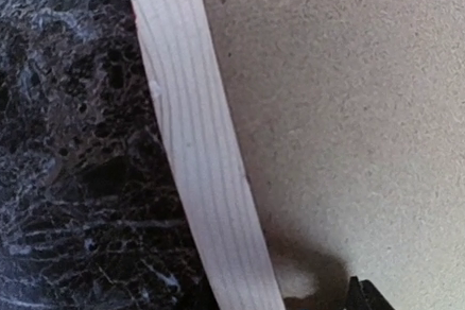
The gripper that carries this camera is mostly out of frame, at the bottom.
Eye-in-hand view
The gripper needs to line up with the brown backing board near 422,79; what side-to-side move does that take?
1.8 in to the right.
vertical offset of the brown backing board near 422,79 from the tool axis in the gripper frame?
1.9 in up.
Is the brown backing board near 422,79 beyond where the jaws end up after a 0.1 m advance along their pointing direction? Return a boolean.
False
